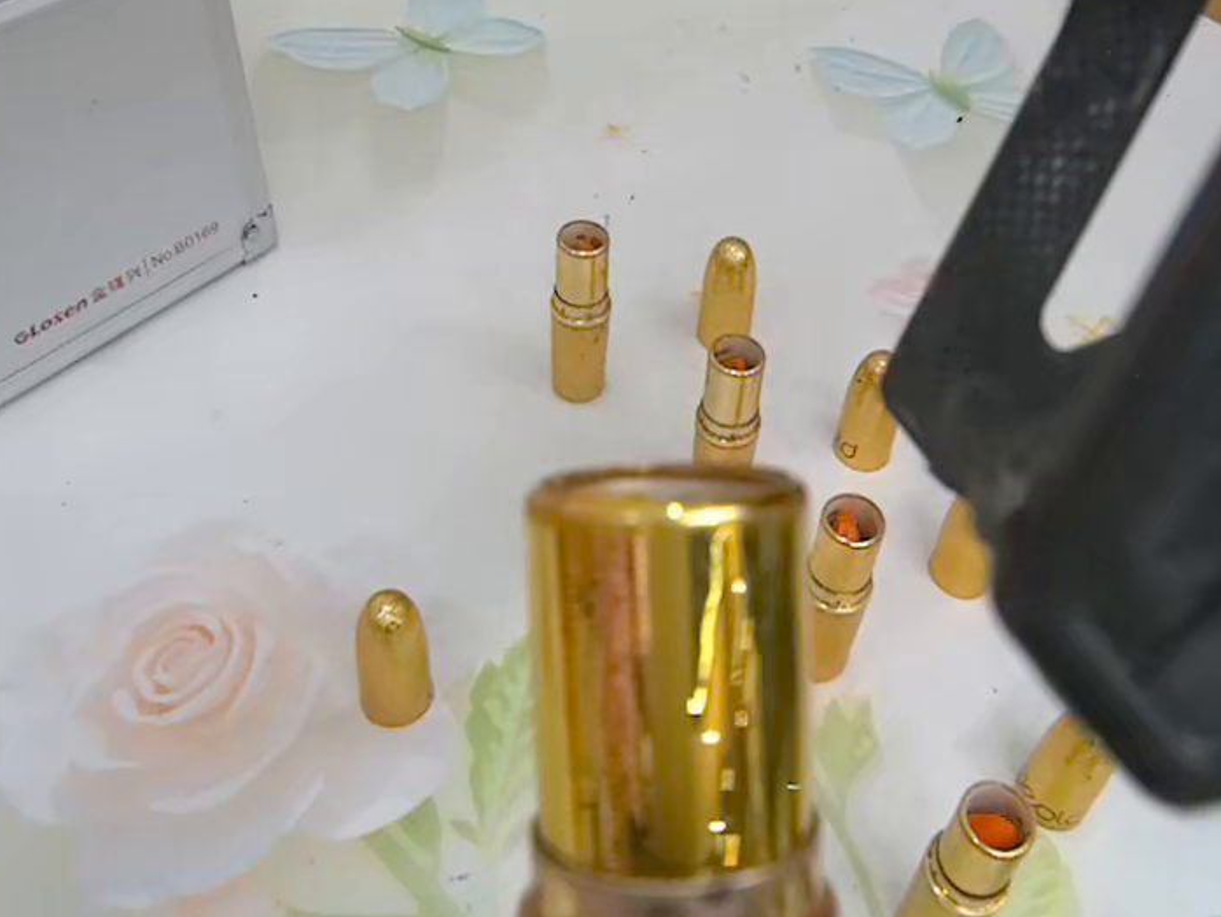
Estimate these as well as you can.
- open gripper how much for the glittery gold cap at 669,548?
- Roughly 15 millimeters.
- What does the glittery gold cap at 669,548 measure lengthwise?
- Roughly 21 millimeters.
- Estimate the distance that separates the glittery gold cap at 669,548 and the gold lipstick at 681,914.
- Roughly 19 millimeters.
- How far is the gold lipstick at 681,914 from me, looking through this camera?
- Roughly 65 millimeters.
